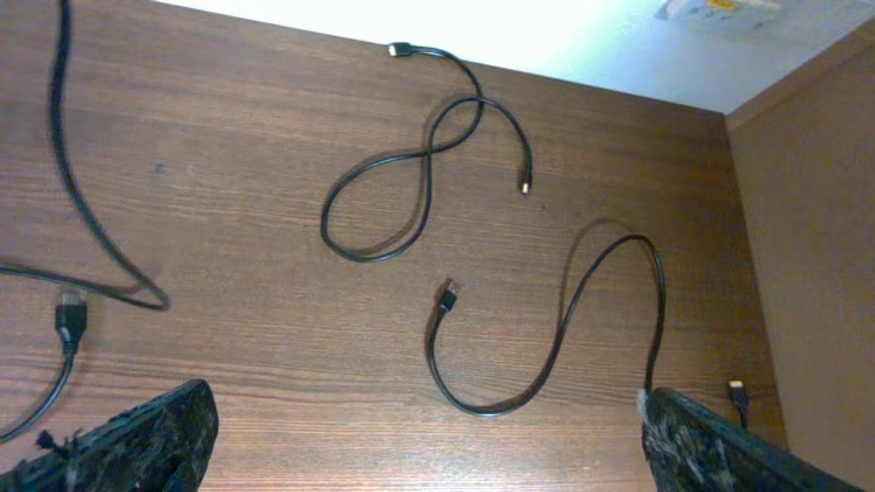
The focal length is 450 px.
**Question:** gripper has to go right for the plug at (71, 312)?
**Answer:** no

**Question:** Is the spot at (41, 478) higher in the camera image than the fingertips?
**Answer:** no

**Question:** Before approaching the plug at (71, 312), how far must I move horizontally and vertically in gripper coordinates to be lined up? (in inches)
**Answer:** 12.5 in left, then 5.5 in down

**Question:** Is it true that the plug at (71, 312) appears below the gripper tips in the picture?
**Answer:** no

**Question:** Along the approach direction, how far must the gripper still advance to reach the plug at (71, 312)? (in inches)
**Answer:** 9.8 in

